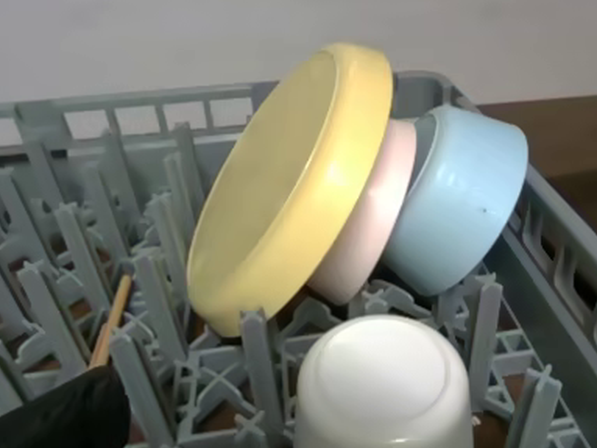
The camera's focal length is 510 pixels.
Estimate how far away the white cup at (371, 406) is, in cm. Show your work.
Actual size ≈ 5.6 cm
Endpoints: (296, 406), (469, 406)
Apparent size = 469 - 296 = 173 px
Depth = focal length × actual size / apparent size = 510 × 5.6 / 173 = 16.5 cm
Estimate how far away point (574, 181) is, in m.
0.47
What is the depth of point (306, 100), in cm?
26.6
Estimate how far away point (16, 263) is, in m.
0.37
